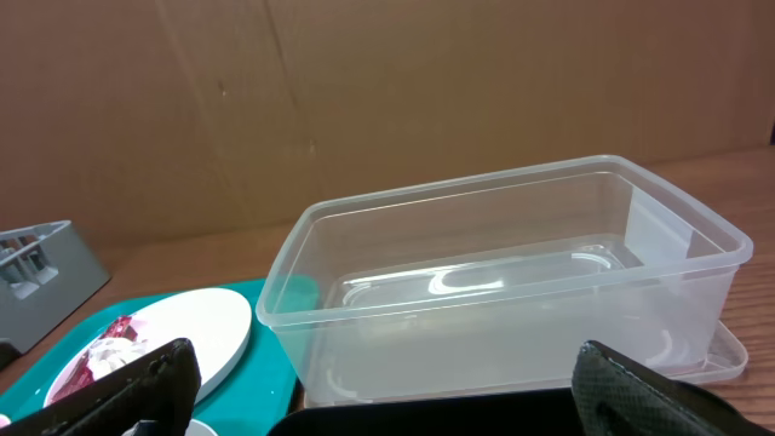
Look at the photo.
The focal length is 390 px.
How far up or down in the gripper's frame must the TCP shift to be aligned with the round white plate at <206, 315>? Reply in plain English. You'd move 0.212 meters down.
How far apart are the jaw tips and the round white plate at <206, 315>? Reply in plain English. roughly 0.404 meters
